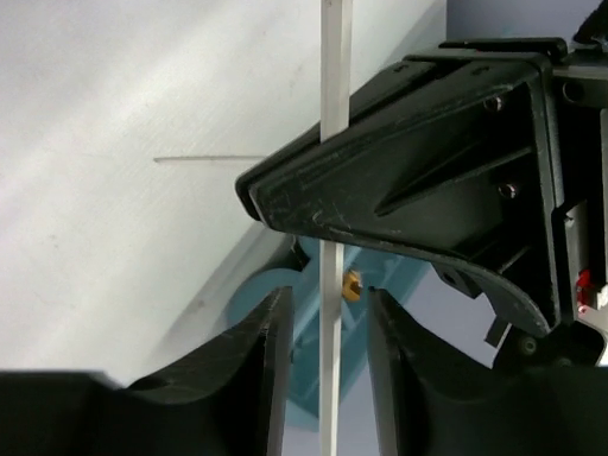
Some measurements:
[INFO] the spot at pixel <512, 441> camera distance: 37 millimetres
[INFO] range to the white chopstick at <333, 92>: 124 millimetres
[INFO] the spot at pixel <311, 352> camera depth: 673 millimetres
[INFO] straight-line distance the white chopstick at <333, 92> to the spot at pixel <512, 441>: 103 millimetres
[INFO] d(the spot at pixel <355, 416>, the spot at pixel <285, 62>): 481 millimetres
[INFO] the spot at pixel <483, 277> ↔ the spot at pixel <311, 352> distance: 552 millimetres
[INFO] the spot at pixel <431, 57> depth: 149 millimetres
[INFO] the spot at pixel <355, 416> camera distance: 646 millimetres
